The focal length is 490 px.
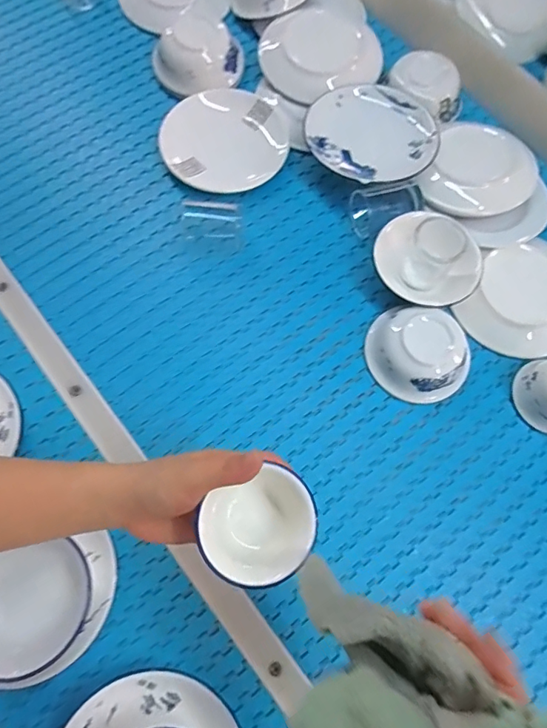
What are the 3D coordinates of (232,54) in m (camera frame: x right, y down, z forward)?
(-0.052, -0.392, 0.622)

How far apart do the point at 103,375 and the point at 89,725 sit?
30.3cm

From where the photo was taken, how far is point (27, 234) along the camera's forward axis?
559 mm

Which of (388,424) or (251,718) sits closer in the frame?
(251,718)

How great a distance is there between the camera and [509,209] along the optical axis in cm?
56.3

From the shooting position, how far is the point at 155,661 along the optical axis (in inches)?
16.52

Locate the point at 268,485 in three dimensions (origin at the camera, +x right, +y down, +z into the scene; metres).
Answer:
(-0.004, 0.091, 0.364)

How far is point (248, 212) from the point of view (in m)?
0.58

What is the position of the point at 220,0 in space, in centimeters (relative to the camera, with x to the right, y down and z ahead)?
(-7.4, -50.5, 68.3)

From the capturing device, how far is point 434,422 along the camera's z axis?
0.50 meters

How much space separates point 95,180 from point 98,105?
4.80 inches

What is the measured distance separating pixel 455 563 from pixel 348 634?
0.25m

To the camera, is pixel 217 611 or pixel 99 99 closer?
pixel 217 611

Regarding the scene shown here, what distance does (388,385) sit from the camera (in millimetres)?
503

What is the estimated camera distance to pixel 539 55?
68.6cm

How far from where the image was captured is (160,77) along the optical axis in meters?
0.64

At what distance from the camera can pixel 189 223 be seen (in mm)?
569

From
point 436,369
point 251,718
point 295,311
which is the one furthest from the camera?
point 295,311

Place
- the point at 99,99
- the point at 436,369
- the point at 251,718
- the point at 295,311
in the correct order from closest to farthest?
the point at 251,718 → the point at 436,369 → the point at 295,311 → the point at 99,99

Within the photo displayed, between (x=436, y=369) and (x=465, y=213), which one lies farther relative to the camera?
(x=465, y=213)

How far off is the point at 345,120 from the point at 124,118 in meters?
0.28

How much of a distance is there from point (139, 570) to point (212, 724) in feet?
0.45
